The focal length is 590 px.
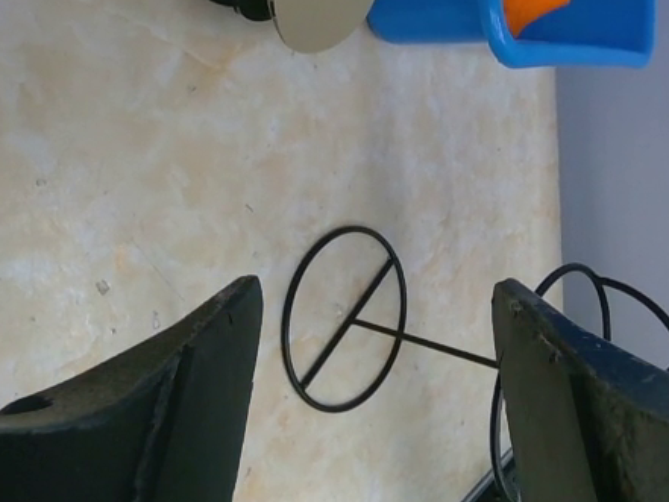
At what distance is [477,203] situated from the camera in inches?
23.79

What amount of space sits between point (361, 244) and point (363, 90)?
12.1 centimetres

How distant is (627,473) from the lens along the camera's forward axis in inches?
2.72

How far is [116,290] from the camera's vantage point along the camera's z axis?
323mm

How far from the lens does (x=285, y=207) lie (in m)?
0.408

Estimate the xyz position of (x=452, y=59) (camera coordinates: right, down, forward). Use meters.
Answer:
(0.112, -0.182, 0.548)

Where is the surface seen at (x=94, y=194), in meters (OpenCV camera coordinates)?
(-0.122, -0.029, 0.309)

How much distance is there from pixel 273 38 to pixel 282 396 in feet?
0.800

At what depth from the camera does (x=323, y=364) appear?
0.450m

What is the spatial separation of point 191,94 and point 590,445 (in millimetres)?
312

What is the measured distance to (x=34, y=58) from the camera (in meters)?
0.282

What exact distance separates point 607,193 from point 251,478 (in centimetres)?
62.1

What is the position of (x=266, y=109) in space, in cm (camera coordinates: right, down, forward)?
(-4.4, -9.3, 38.8)

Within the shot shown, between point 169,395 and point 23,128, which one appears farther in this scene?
point 23,128

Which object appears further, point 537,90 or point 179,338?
point 537,90

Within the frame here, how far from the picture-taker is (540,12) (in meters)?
0.628

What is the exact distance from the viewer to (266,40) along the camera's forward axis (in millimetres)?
381

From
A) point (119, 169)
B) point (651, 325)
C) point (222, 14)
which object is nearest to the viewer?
point (119, 169)

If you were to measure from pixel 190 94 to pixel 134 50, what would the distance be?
0.040m

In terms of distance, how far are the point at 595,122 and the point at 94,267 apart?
0.689m

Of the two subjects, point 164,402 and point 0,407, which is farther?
point 0,407

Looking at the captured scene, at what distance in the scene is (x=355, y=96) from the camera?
45.1 cm

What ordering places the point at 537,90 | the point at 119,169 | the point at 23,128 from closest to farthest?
the point at 23,128
the point at 119,169
the point at 537,90
